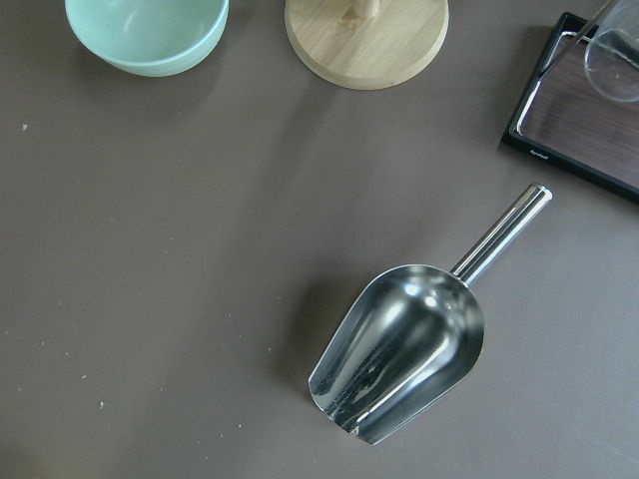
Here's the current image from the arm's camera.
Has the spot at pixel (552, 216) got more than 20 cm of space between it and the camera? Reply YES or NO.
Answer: YES.
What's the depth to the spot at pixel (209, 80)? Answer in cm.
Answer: 42.1 cm.
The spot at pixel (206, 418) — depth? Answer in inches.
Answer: 14.5 in.
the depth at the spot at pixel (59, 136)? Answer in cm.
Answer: 41.3 cm.
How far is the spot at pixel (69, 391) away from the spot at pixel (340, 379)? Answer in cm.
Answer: 22.1 cm.
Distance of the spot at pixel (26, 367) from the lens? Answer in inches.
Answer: 14.9 in.
